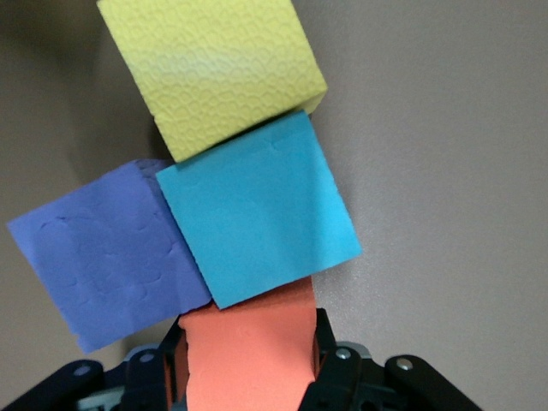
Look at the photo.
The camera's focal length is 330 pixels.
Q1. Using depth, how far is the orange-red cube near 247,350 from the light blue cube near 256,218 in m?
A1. Approximately 0.055 m

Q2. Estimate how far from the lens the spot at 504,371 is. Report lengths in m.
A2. Approximately 0.191 m

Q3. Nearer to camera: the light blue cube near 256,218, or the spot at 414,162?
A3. The light blue cube near 256,218

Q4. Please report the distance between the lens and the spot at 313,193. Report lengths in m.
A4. Approximately 0.122 m

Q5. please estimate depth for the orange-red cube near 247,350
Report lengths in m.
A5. Approximately 0.134 m

